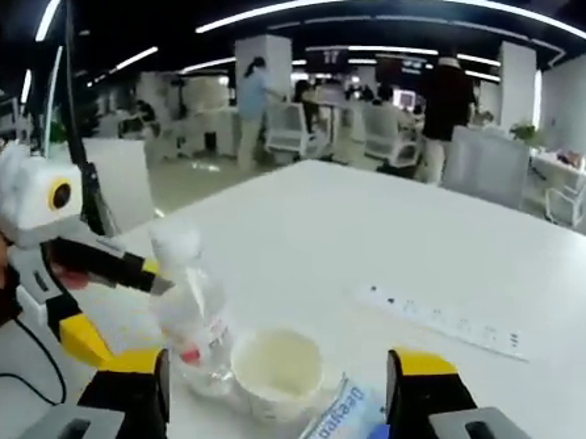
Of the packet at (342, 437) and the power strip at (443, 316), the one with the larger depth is the power strip.
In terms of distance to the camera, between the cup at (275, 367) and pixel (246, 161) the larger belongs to pixel (246, 161).
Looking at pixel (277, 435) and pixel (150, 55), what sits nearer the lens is pixel (277, 435).
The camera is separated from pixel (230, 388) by 23.3 cm.
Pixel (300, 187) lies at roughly 76.7 cm from the camera.
